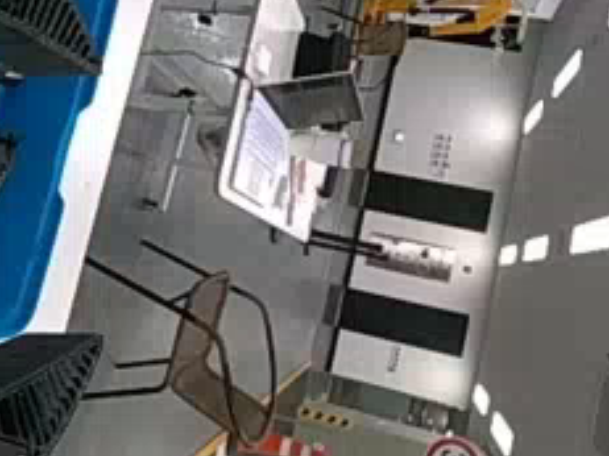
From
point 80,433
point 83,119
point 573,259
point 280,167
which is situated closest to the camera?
point 83,119

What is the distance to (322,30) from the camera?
4.827 m

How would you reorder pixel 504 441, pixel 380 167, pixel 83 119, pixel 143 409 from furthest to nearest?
pixel 380 167
pixel 504 441
pixel 143 409
pixel 83 119

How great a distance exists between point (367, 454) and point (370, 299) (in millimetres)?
2537

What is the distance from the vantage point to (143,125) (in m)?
2.300

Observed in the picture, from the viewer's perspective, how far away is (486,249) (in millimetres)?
8971

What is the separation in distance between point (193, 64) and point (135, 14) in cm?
215.9

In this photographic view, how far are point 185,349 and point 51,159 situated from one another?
1.640 metres

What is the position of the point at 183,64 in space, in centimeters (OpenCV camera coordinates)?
(-56.2, -76.0, 261.5)

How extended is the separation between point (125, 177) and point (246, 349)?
3.177 m

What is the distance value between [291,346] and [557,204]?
357.8 cm

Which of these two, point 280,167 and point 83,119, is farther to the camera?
point 280,167

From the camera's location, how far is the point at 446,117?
8.624m

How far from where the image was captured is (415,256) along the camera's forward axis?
917.8 cm

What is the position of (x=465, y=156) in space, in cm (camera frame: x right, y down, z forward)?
(243.8, -108.8, 867.2)

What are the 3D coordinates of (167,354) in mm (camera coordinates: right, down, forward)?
(-720, 662, 3033)

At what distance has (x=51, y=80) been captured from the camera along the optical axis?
48.5cm

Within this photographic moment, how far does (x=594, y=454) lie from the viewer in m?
4.096

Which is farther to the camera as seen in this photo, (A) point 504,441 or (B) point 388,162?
(B) point 388,162

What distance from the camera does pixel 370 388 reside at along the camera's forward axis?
9746 mm

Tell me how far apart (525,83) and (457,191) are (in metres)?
1.879

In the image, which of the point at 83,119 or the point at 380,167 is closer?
the point at 83,119

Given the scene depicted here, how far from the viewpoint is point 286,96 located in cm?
137.9
